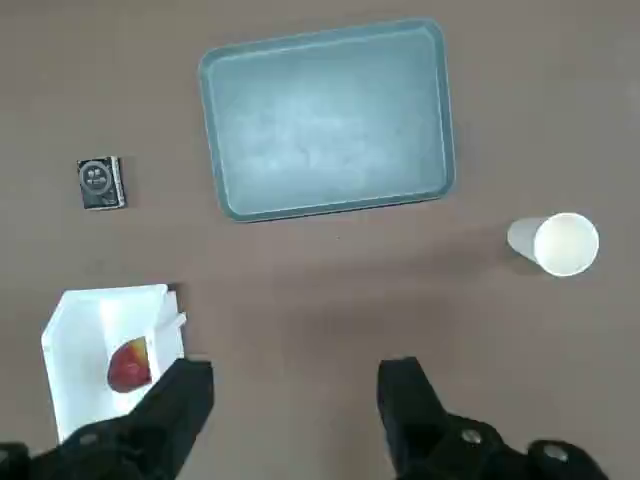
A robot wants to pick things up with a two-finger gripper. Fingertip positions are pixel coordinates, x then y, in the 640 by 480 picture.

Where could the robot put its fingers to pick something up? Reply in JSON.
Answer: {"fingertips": [[543, 275], [563, 208]]}

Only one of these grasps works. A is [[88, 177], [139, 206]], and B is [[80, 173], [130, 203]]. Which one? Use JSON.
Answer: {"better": "B", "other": "finger_hits_object"}

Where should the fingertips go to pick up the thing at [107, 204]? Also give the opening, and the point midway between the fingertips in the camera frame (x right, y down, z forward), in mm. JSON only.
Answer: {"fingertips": [[78, 184], [134, 195]], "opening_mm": 89, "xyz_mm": [-330, -82, 584]}

